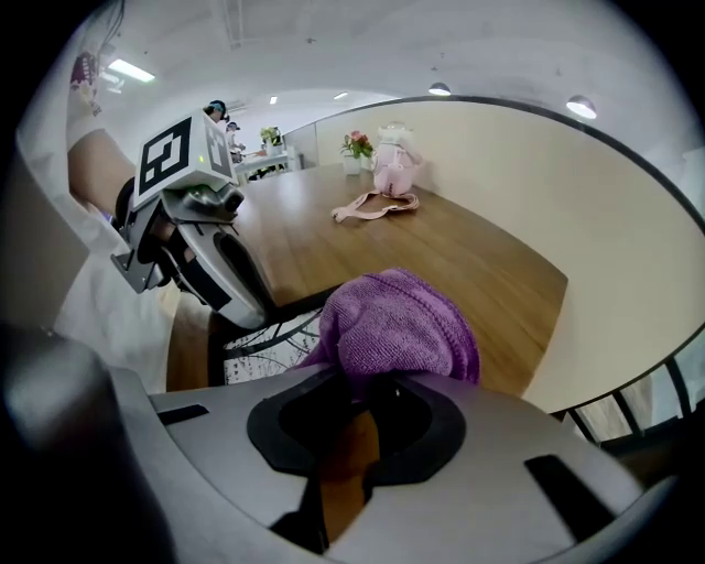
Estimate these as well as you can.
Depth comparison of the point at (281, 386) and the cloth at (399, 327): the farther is the cloth at (399, 327).
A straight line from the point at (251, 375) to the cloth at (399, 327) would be 12.5 cm long.
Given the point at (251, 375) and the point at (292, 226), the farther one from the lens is the point at (292, 226).
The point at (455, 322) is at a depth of 9.6 cm.
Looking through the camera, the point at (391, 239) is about 25.7 cm away.
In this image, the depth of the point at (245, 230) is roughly 29.8 cm.
